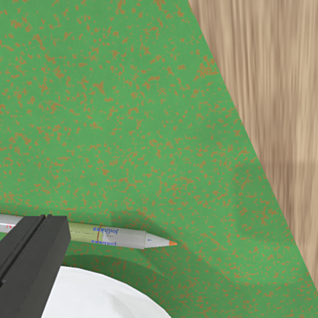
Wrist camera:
gripper tip distance to the pen	2.1 inches
